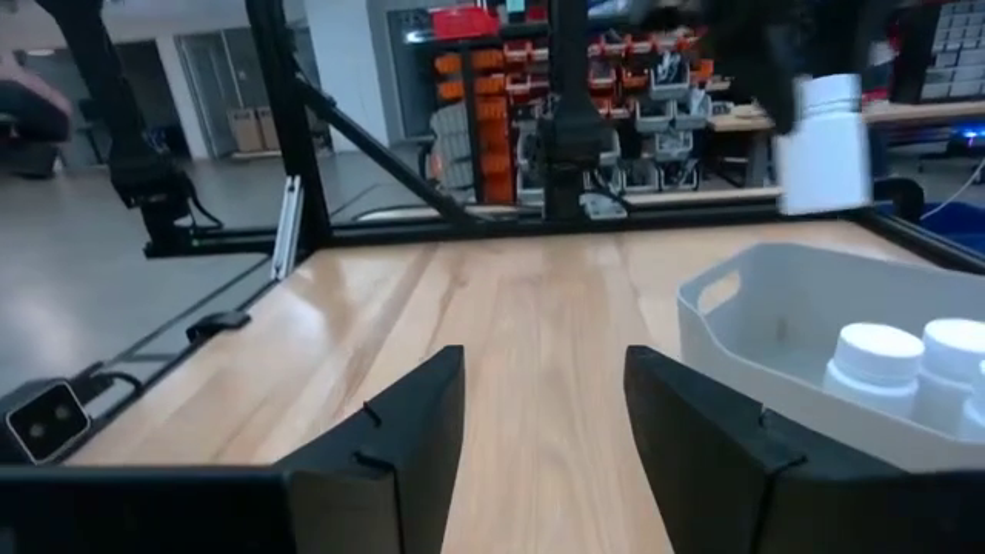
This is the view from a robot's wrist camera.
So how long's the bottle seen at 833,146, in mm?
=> 77 mm
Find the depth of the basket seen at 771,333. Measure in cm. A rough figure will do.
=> 39 cm
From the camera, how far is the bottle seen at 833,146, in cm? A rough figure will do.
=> 27 cm
